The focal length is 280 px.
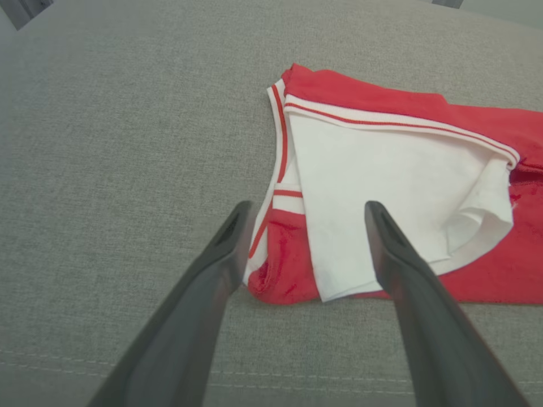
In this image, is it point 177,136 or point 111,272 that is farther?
point 177,136

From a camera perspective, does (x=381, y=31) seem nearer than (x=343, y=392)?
No

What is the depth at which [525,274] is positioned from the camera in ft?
0.500

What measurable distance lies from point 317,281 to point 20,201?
0.605ft

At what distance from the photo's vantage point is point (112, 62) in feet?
0.772

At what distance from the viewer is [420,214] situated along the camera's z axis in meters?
0.159

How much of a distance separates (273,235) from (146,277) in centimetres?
7.5

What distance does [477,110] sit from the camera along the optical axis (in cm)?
20.4

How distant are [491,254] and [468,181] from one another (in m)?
0.047

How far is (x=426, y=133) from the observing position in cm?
17.3

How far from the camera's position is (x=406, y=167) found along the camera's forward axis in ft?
0.562

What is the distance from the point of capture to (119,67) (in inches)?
9.11

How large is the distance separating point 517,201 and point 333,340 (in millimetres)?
152

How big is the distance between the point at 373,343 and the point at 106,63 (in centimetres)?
28.9

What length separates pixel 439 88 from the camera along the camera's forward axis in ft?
0.749

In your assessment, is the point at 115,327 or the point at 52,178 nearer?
the point at 115,327

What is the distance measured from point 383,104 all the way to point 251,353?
187mm

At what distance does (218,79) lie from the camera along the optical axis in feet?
0.736

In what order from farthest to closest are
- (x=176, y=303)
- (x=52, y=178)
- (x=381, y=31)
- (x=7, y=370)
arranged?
(x=381, y=31), (x=52, y=178), (x=7, y=370), (x=176, y=303)

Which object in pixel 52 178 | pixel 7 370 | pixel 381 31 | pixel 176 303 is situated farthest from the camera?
pixel 381 31

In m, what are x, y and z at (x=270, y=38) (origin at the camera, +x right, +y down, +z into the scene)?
(-0.001, -0.157, 0.256)

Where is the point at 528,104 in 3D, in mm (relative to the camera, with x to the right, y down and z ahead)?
(238, -92, 224)

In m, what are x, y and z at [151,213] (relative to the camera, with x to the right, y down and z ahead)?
(-0.072, 0.006, 0.175)
